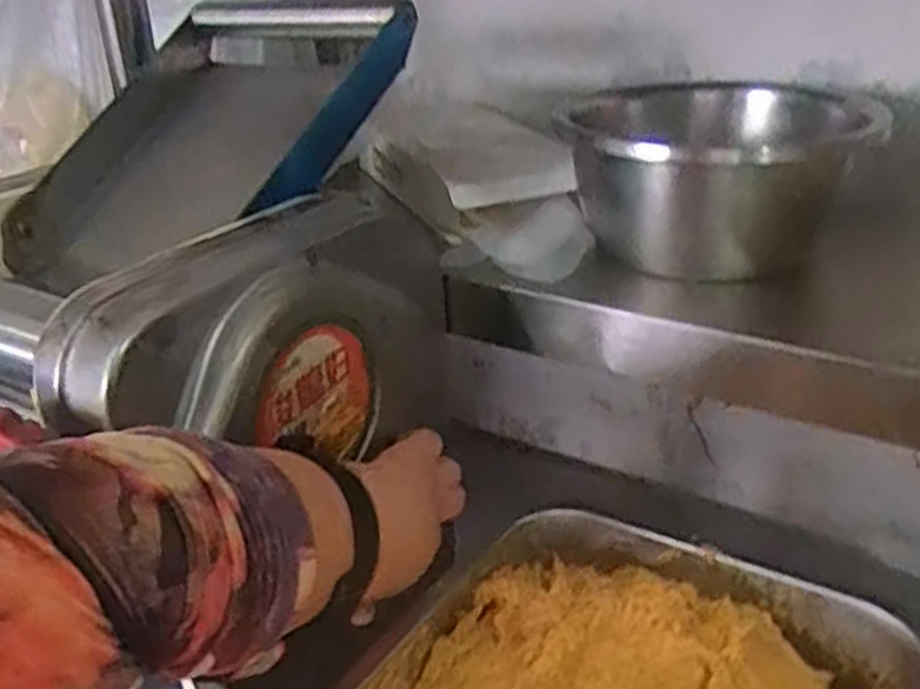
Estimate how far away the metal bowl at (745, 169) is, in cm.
60.5
